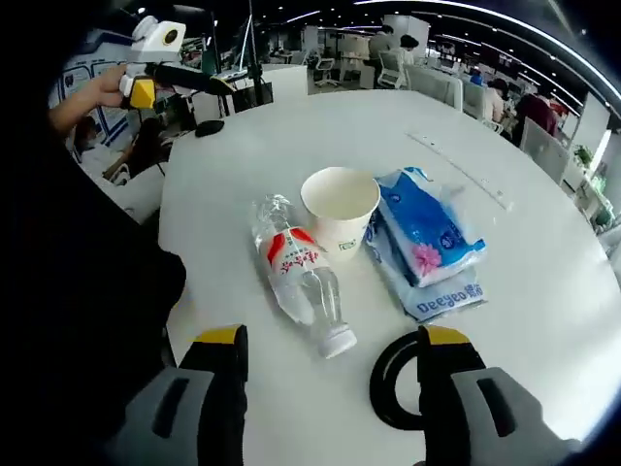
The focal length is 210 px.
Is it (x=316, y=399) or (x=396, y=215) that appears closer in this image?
(x=316, y=399)

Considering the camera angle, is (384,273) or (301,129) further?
(301,129)

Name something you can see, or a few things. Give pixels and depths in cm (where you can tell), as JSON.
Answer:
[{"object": "clear plastic bottle", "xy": [296, 272]}, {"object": "white table", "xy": [291, 126], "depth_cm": 48.1}, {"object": "black ring", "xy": [393, 383]}, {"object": "upright paper cup", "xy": [340, 209], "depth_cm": 22.0}]

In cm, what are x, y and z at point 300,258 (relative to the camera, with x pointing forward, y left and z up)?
(19.7, 2.5, -2.2)

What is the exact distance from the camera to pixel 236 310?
0.662 feet

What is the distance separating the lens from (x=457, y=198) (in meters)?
0.184

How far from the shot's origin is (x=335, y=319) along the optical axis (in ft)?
0.604

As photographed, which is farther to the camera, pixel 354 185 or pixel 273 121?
pixel 273 121

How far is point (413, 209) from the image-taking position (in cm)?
23.2

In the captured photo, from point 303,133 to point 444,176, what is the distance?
33.7 centimetres

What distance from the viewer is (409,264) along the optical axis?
206 mm

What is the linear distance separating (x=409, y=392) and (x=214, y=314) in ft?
0.742

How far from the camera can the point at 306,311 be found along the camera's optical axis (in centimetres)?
18.6

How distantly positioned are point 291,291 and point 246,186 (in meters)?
0.221

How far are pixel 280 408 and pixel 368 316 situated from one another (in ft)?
0.436

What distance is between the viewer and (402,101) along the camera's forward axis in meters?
0.703

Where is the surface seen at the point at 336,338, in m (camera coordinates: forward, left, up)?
(0.169, -0.009, -0.092)

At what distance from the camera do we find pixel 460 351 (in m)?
0.072
